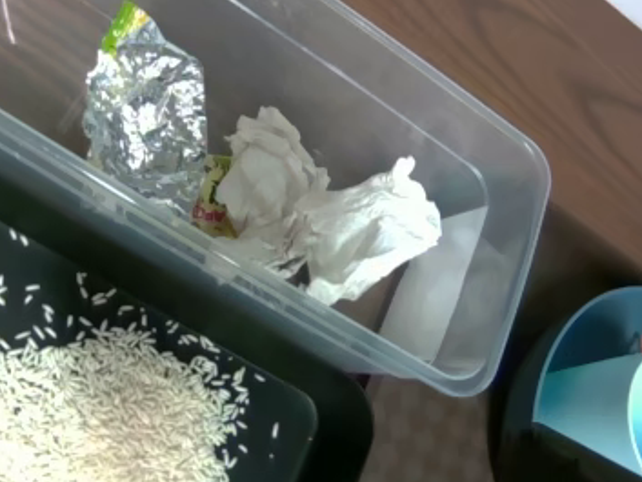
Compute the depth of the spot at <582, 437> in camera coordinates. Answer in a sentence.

In camera coordinates, the spot at <582, 437> has a depth of 0.323 metres.

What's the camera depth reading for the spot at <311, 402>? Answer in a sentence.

Along the camera's viewing axis, the spot at <311, 402> is 0.317 metres out.

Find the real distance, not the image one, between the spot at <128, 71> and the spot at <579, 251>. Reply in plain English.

Straight-line distance, the spot at <128, 71> to the spot at <579, 251>: 0.327 metres.

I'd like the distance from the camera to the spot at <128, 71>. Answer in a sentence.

The camera is separated from the spot at <128, 71> by 0.274 metres.

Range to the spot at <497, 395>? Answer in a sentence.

The distance from the camera to the spot at <497, 395> is 0.375 metres.

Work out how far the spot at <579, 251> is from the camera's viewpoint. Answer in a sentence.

Measured from the camera, the spot at <579, 251> is 0.439 metres away.

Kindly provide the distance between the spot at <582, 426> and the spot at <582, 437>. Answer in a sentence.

The vector from the spot at <582, 426> to the spot at <582, 437> has a length of 0.006 metres.

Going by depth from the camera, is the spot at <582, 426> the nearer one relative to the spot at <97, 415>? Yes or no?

no

